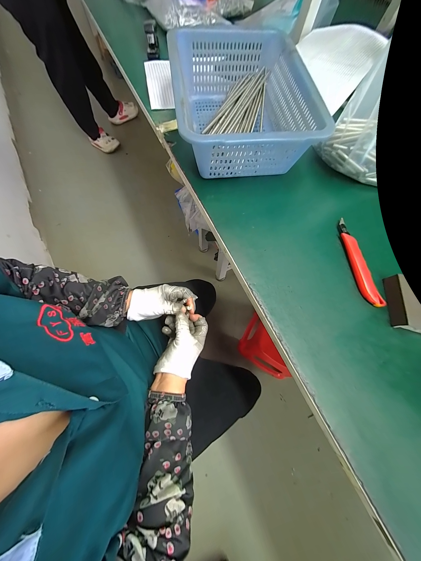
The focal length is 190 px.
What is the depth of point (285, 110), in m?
0.302
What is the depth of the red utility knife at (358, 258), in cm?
30.4
